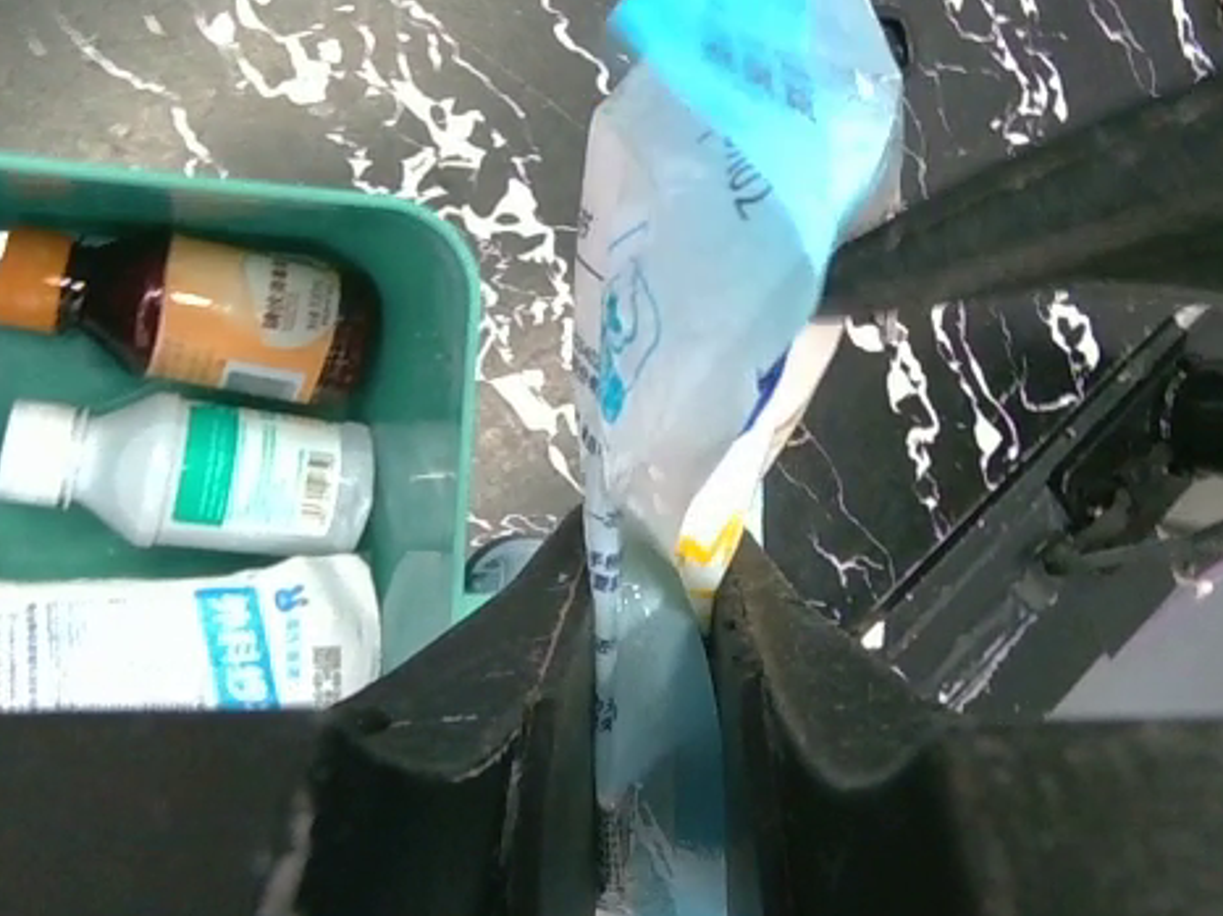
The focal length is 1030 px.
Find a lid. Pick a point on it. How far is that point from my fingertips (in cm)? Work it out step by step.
Where the fingertips would meet: pixel (658, 526), depth ≈ 14.9 cm
Lid: pixel (27, 282), depth ≈ 27.7 cm
Forward = object depth − fingertip depth = 27.7 − 14.9 = 12.8 cm
Right of the fingertips ≈ -17.3 cm
Down from the fingertips ≈ -5.0 cm
Straight-line distance = √(forward² + right² + down²) = √(12.8² + (-17.3)² + (-5.0)²) = 22.1 cm
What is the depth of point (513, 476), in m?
0.39
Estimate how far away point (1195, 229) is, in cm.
10.1
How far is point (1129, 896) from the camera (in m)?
0.03
